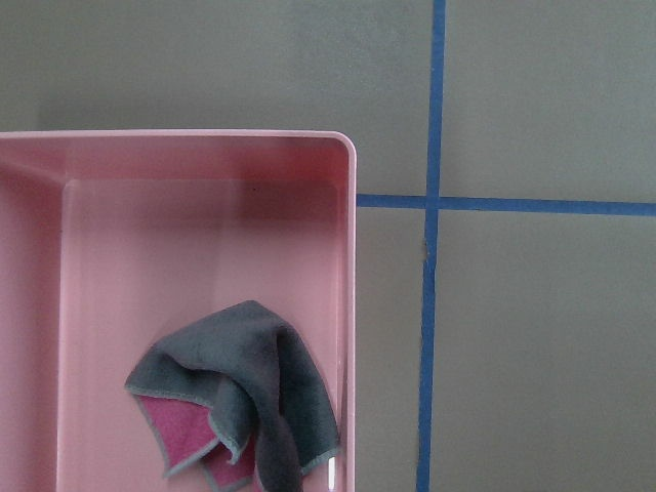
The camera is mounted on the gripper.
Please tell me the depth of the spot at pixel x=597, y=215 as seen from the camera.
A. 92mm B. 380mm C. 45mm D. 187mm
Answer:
B. 380mm
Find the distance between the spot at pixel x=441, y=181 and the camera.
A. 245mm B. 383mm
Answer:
B. 383mm
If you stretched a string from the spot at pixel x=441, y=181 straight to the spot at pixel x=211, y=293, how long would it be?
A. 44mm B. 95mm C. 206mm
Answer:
C. 206mm
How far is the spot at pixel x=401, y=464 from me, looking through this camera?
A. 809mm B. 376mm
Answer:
B. 376mm
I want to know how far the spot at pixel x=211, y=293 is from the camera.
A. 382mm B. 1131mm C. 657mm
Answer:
A. 382mm
